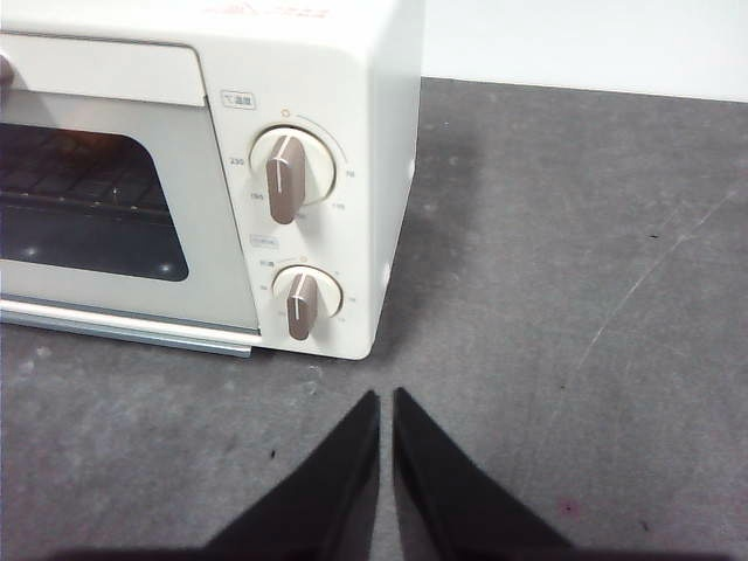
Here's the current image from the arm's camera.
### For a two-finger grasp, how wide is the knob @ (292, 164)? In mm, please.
29

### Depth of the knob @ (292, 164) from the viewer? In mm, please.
204

